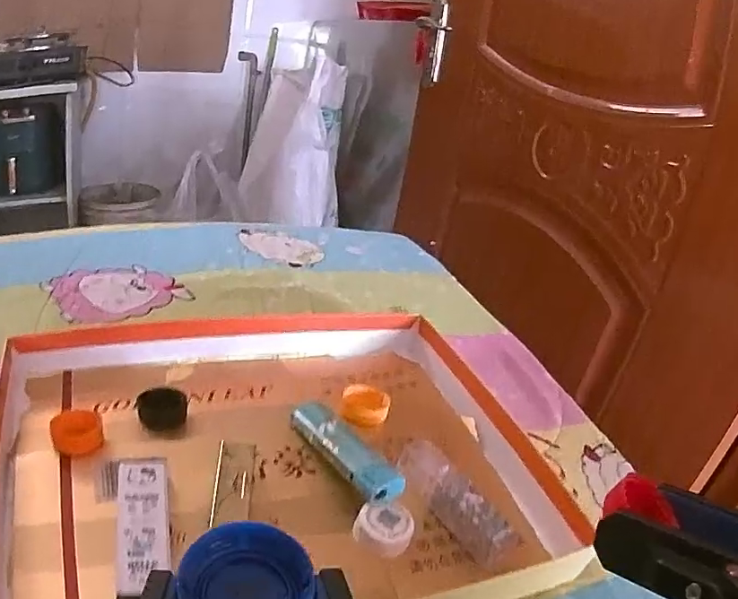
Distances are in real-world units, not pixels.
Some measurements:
Measured point to point, the point at (86, 429) and the point at (56, 64) are 1.439 m apart.
Out of the point at (410, 161) and the point at (86, 429), the one further from the camera is the point at (410, 161).
From the lens, the point at (56, 64) is about 1.273 m away.
Along the camera's viewing axis, the point at (664, 280) is 0.625 m out.
In the real scene, the point at (587, 528) and the point at (410, 161) are separated by 0.990 m, point to point.
The point at (560, 543) and the point at (27, 190) sit about 1.730 m from each other.
Of the point at (27, 190) and the point at (560, 543), the one nearer the lens is the point at (560, 543).
From the viewpoint of this photo, the point at (587, 528) is 0.265 m away.
